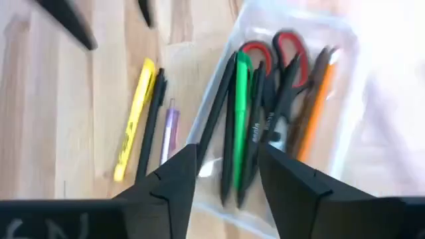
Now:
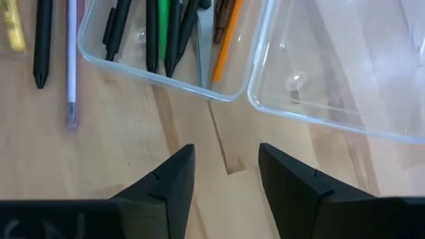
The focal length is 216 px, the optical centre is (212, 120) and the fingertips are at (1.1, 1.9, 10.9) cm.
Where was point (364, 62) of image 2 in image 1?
out of view
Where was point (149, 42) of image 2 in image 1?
[224, 172]
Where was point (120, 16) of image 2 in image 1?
[202, 149]
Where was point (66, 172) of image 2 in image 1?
out of view
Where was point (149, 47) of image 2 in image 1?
[224, 176]
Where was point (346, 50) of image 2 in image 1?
out of view
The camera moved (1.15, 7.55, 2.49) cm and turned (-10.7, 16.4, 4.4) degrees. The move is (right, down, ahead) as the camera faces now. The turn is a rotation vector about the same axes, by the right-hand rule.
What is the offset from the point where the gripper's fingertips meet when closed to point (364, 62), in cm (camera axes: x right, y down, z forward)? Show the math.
Match in image 1: out of view, so can't triangulate
Estimated depth ~ 22.0 cm
Right of the camera ~ 15.7 cm
Down from the camera ~ -5.9 cm
From the fingertips = (right, down, depth) - fingertips = (15.7, -5.9, 22.0) - (1.1, 1.9, 10.9) = (14.6, -7.8, 11.1) cm
Between the fingers? no
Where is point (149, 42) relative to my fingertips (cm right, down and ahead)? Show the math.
Match in image 1: (224, 172)
Lens distortion: small
Corrected for the turn = (224, 172) rotated by (10.7, -16.4, -4.4) degrees = (164, 133)
Shift in y = 133 - 42 = 91 px
Pixels from centre = 133 - 120 = 13 px
Depth = (focal length * move down - pixels from centre * move ahead) / shift = (216 * 7.55 - 13 * 2.49) / 91 = (1630.8 - 32.37) / 91 = 1598.43 / 91 = 17.6 cm
Right of the camera = (x - centre x) * depth / focal length = (149 - 212) * 17.6 / 216 = -5.1 cm
Down from the camera = (y - centre y) * depth / focal length = (42 - 120) * 17.6 / 216 = -6.4 cm
From the fingertips = (right, down, depth) - fingertips = (-5.1, -6.4, 17.6) - (1.1, 1.9, 10.9) = (-6.2, -8.3, 6.7) cm
Between the fingers? no
